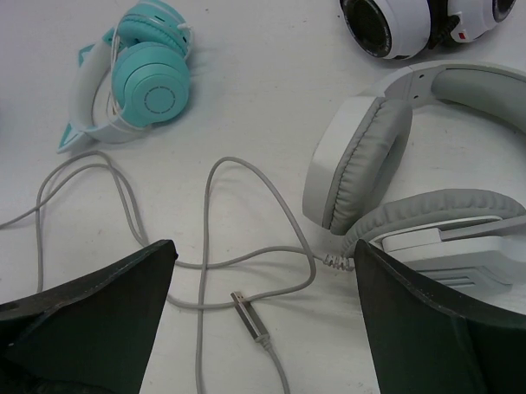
- Should an alarm that triggers when the ear cup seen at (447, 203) is right of the gripper in the camera view stay silent?
= no
- If the photo is revealed on screen with a downward wipe, which of the ear cup or the headphones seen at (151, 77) shows up first?
= the headphones
- Judging sizes from this photo as if everything were the same distance away, would you underestimate or overestimate the size of the ear cup relative to the headphones?
= overestimate
- Compared with the spot now at the image centre, does the headphones slip out of the picture earlier or later when the camera turns left?
= later
- Which side of the gripper, right or left, faces away from the ear cup in the camera image?
= left
- Pulled directly away from the camera, would the headphones lead the way ahead of the ear cup?
= yes
